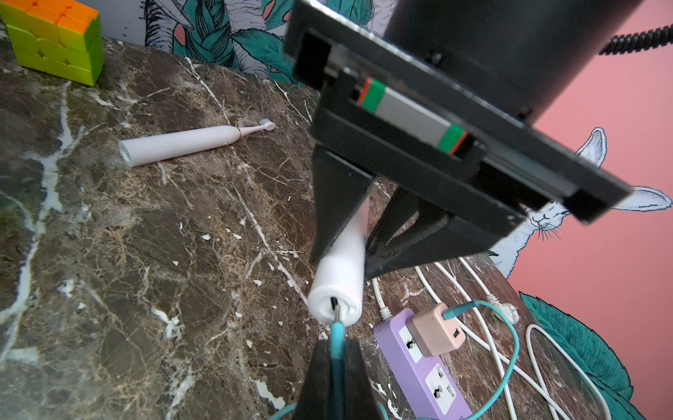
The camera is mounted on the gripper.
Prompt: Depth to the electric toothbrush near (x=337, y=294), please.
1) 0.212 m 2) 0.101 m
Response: 2

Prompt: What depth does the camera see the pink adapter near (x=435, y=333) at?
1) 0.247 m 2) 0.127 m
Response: 1

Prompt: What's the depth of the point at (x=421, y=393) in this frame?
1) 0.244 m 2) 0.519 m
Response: 1

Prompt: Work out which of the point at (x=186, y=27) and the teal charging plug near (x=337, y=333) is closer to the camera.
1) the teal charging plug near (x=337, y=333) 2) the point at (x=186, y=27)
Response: 1

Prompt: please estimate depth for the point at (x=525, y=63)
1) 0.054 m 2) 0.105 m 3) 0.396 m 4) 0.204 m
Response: 1

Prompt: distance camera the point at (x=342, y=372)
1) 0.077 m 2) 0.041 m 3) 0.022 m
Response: 1

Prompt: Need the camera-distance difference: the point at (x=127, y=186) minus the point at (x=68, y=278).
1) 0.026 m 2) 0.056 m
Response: 2

